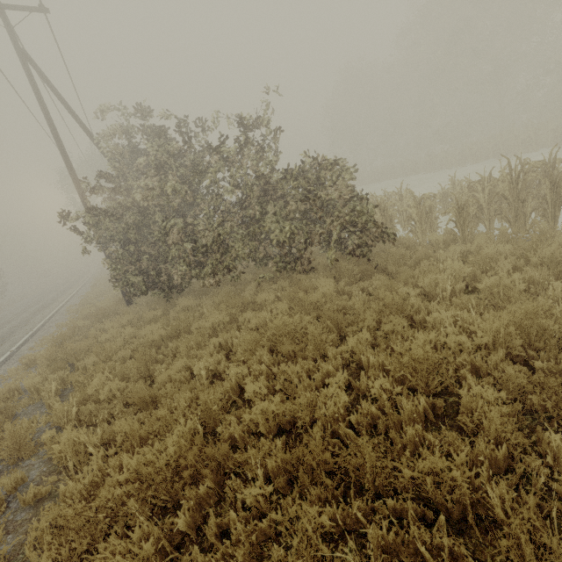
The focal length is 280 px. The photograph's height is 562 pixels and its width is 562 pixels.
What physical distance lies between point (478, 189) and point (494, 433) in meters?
8.23

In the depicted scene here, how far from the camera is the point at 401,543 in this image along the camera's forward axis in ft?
7.19

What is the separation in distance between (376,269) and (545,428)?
5.20 m

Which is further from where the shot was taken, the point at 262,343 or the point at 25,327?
the point at 25,327

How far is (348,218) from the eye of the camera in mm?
7543

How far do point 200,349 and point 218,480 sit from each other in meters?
3.35

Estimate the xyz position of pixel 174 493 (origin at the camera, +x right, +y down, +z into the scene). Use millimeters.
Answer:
(-1224, 2434, 3225)

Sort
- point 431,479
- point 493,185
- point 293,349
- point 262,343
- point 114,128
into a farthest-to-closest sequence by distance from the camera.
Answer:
point 114,128 > point 493,185 > point 262,343 > point 293,349 > point 431,479

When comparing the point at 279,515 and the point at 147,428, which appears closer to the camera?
the point at 279,515

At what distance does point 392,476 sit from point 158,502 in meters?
2.41

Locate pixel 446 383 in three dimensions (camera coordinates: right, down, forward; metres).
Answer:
(1.91, 1.18, 3.25)

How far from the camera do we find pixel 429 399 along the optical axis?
11.7 feet

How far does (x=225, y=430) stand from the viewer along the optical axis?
3.80 metres

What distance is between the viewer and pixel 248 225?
9.32 m

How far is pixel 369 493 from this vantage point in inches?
109

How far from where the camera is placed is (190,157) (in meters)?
8.94

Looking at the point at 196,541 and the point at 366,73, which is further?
the point at 366,73

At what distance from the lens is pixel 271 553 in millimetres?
2443

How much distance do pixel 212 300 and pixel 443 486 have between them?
775 cm

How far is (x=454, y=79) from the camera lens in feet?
85.8

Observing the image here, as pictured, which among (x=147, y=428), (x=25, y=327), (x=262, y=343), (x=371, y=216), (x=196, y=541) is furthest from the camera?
(x=25, y=327)

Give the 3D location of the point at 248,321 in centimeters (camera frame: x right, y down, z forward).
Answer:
(-84, 107, 736)
